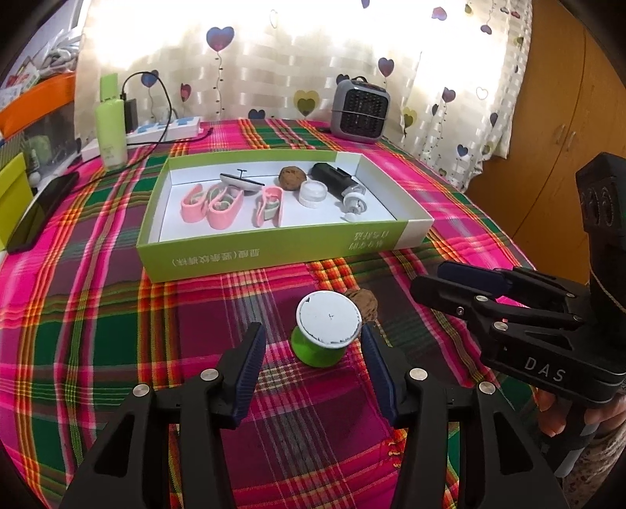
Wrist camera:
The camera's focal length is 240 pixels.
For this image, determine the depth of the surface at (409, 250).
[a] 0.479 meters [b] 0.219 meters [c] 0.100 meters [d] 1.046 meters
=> b
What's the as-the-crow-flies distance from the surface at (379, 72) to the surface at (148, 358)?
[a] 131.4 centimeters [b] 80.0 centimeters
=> b
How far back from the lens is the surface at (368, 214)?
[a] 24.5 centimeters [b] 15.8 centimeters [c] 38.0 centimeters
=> a
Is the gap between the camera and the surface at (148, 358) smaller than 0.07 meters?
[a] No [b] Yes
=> a
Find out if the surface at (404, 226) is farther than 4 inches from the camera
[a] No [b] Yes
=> b
